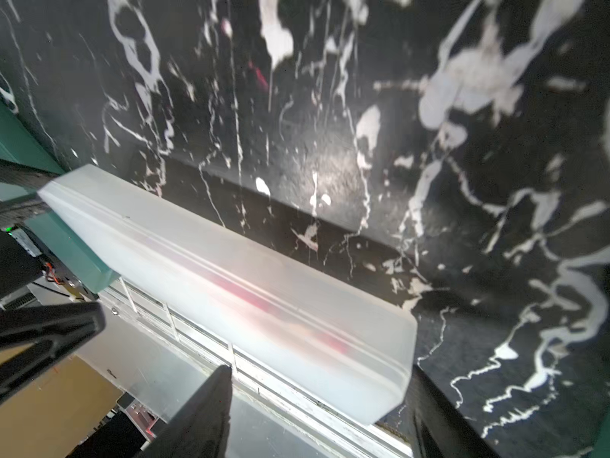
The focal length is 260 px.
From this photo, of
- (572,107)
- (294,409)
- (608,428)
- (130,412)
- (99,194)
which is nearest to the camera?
(572,107)

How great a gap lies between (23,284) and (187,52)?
1.189 feet

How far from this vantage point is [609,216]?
6.3 centimetres

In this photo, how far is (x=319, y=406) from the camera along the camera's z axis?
19.3cm

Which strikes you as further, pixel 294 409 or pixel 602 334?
pixel 294 409

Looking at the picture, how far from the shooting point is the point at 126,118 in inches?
5.44

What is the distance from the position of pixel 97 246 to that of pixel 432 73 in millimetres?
170

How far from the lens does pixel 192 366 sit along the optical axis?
0.281 m

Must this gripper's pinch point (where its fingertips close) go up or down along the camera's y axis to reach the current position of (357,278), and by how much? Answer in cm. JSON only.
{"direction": "up", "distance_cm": 3.1}

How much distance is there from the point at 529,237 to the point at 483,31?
0.179 feet

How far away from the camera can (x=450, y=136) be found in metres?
0.072

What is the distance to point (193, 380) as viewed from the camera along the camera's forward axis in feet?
1.013

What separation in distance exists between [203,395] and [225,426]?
19 mm

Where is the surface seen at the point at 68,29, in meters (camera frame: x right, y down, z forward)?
(-0.110, -0.087, 0.127)

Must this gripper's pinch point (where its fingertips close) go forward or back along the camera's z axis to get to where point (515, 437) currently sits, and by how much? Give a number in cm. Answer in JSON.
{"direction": "forward", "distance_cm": 2.0}

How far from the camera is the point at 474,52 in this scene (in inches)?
2.41

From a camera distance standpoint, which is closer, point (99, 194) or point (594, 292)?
point (594, 292)

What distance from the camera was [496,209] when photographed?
0.074 meters

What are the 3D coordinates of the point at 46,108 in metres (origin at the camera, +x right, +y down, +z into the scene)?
(-0.162, -0.071, 0.171)

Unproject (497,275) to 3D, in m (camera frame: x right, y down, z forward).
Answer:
(0.066, 0.015, 0.083)

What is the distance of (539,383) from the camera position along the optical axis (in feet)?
0.311

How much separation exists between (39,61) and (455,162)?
21.8 centimetres

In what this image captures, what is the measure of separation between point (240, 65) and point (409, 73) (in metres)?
0.059

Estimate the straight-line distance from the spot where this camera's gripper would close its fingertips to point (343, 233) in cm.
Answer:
5.2

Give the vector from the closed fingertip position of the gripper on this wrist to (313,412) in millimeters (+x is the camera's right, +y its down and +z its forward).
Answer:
(2, 86, 109)

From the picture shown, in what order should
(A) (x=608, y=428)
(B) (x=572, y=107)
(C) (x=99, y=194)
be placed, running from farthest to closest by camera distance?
(C) (x=99, y=194) → (A) (x=608, y=428) → (B) (x=572, y=107)

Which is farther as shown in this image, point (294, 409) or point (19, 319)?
point (294, 409)
